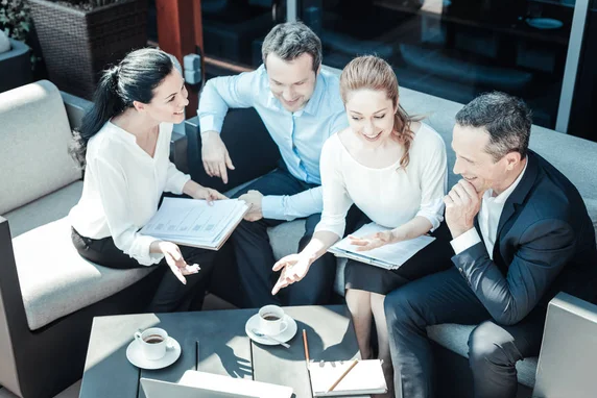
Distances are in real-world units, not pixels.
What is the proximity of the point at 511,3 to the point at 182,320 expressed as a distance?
99.4 inches

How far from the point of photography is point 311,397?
2192 millimetres

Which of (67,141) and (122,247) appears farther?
(67,141)

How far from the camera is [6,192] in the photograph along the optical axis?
3208mm

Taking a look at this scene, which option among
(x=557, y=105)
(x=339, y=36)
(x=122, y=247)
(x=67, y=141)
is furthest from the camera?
(x=339, y=36)

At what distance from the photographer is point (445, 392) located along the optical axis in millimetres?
2790

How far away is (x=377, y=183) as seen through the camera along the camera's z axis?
9.13 ft

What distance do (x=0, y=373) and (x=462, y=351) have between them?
5.31 feet

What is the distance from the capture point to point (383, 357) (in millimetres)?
2735

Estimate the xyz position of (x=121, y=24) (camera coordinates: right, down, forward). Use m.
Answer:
(-0.95, -0.94, 4.31)

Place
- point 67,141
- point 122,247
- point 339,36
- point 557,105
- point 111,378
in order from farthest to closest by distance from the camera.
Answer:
point 339,36, point 557,105, point 67,141, point 122,247, point 111,378

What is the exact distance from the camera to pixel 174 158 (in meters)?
3.27

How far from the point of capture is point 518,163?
240 centimetres

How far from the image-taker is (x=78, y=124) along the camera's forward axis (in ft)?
11.3

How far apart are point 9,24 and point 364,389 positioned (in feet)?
10.9

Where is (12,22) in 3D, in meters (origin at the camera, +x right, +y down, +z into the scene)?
(-1.59, -0.98, 4.46)

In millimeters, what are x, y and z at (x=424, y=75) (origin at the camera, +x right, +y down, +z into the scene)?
(719, -707, 4596)

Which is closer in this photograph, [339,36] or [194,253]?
[194,253]

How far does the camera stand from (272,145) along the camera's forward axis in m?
3.53

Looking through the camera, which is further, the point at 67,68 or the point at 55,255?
the point at 67,68

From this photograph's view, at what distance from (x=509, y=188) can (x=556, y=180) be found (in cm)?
14

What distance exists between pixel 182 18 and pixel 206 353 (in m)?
2.56

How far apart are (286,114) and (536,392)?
1.45 m
